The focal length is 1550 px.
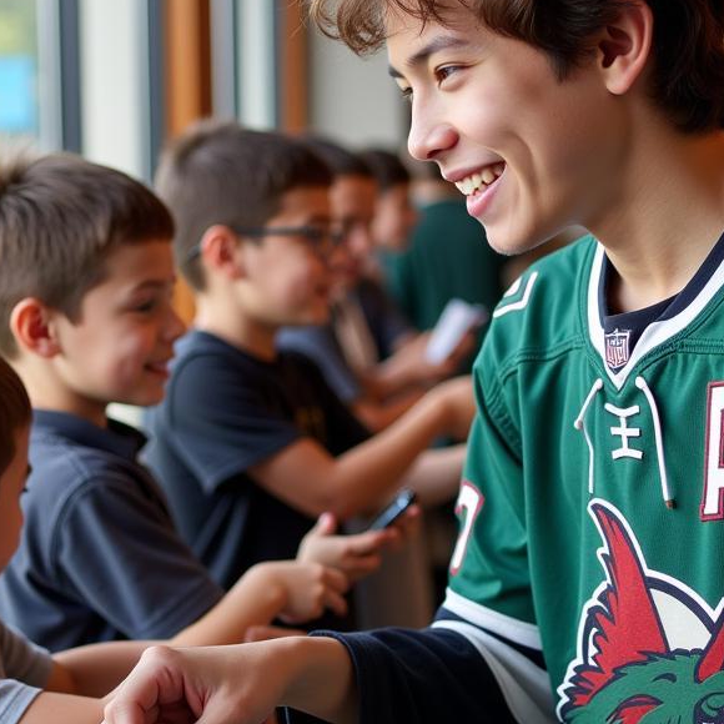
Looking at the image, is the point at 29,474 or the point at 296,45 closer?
the point at 29,474

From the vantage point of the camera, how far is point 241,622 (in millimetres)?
1638

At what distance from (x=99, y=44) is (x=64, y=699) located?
4.16m

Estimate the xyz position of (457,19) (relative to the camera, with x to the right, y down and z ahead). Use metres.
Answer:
(0.07, -0.24, 1.10)

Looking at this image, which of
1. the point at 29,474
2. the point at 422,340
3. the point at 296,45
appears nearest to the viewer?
the point at 29,474

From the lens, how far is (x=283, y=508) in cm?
226

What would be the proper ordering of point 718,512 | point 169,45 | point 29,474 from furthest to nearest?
point 169,45 > point 29,474 > point 718,512

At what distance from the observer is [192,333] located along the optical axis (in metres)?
2.28

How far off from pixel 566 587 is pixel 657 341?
22 cm

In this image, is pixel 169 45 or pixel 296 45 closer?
pixel 169 45

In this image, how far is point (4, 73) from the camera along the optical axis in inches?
147

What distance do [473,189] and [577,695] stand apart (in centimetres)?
39

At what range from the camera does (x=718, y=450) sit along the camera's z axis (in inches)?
40.5

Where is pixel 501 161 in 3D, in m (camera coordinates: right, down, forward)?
(0.10, -0.14, 1.11)

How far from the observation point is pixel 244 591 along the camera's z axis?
5.51 feet

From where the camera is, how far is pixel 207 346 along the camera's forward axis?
2246 millimetres

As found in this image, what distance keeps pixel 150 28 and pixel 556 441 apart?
4354mm

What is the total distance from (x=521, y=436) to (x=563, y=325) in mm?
99

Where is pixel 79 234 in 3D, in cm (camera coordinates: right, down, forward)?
(-32, -15, 180)

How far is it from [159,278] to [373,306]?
2.74 meters

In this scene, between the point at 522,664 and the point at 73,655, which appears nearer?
the point at 522,664

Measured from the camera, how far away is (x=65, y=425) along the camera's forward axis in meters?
1.74

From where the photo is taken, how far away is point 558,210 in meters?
1.10
